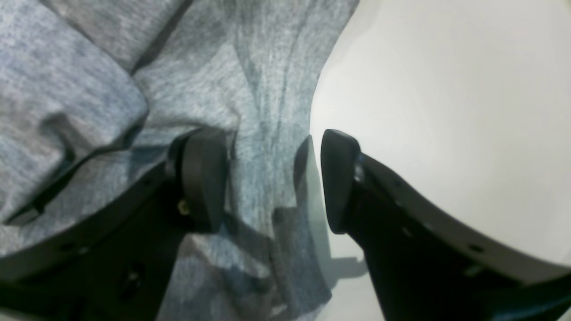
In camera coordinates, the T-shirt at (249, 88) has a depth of 0.11 m.
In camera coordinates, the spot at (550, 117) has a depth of 0.16 m.
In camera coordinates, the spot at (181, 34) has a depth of 0.10 m.
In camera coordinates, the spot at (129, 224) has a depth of 0.06 m.
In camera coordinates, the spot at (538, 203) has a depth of 0.17 m.
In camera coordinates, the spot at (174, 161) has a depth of 0.08 m.
